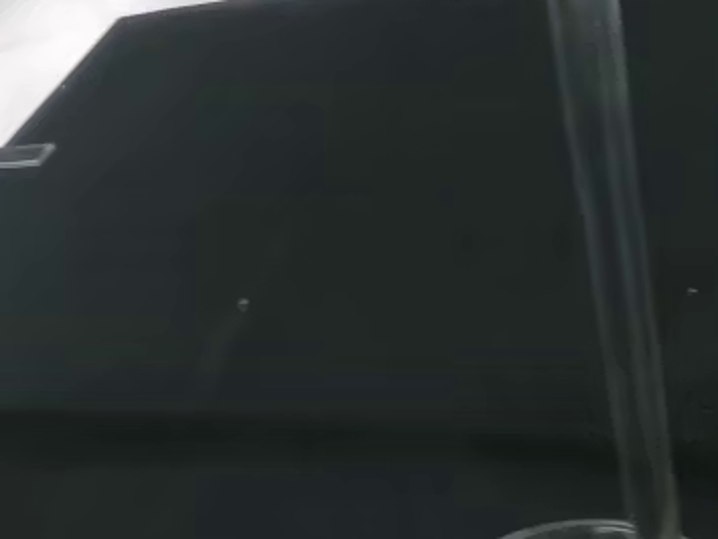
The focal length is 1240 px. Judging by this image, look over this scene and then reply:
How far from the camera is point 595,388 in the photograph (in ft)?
1.32

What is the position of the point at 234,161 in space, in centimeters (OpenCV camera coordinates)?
(-6.0, -5.2, 59.8)

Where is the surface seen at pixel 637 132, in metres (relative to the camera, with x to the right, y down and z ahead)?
(0.113, -0.055, 0.508)

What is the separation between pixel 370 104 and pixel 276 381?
19.0cm

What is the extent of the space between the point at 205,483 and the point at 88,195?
236mm

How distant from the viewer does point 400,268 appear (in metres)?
0.49

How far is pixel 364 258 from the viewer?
0.50 metres

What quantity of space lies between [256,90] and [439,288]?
22.3 centimetres

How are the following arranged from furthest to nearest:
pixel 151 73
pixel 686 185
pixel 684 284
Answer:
pixel 151 73 > pixel 686 185 > pixel 684 284

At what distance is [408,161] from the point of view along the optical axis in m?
0.55

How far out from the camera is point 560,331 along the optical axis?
0.43 m

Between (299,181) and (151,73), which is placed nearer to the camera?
(299,181)

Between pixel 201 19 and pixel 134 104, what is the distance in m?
0.09

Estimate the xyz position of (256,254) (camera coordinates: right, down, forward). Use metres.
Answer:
(-0.044, -0.007, 0.529)

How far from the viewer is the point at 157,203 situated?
0.59 m

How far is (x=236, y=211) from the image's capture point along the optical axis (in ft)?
1.84

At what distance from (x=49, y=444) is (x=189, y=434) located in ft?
0.20

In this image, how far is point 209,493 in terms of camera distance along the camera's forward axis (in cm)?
42.2

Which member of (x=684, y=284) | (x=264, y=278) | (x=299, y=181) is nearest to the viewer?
(x=684, y=284)

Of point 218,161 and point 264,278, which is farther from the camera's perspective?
point 218,161

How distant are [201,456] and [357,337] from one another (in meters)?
0.07

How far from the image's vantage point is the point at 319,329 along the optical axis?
1.554 feet

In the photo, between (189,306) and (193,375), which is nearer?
(193,375)
